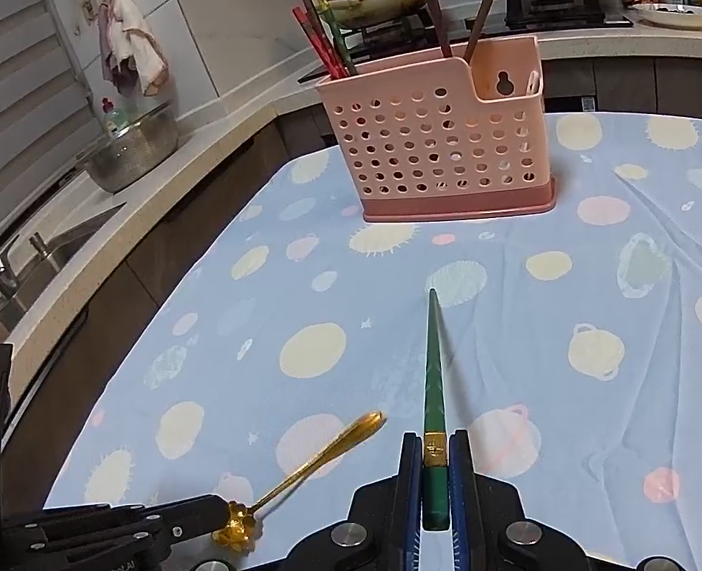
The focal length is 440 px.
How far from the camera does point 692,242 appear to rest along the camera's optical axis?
0.26 metres

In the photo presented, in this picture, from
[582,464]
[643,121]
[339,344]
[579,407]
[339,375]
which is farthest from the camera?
[643,121]

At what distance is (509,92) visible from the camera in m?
0.35

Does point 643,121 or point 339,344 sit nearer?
point 339,344

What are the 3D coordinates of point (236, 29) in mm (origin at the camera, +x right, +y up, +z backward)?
(-336, 684, -1029)

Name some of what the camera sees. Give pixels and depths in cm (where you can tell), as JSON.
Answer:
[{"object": "green chopstick", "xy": [435, 373]}, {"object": "pink utensil basket", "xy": [435, 143], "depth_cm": 35.2}]

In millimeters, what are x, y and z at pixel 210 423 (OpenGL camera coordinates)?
(-106, -97, -305)

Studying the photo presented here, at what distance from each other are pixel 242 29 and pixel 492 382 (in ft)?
3.88

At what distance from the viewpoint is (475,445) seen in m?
0.22

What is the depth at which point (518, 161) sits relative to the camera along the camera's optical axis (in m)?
0.34

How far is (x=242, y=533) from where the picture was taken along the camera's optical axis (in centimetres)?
21.8

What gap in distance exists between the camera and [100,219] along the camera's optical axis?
2.537ft

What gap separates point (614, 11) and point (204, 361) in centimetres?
115.7

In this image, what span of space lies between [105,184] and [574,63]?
997 millimetres

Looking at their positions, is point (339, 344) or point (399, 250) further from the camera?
point (399, 250)

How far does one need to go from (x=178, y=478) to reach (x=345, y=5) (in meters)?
1.00

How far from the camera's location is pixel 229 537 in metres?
0.22

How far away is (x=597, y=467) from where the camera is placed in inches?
7.00
